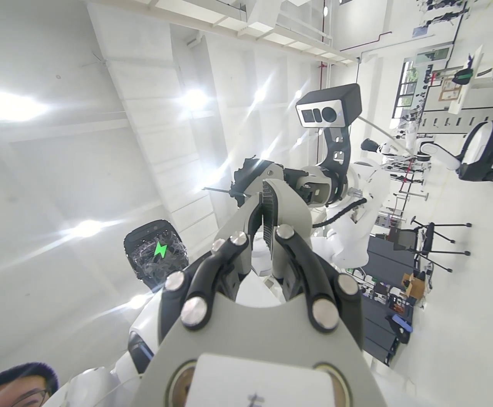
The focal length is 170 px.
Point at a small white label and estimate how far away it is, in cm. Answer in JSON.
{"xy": [223, 380], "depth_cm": 4.7}
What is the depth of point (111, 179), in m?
2.437
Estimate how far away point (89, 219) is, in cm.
229.0
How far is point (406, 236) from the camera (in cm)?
245.7
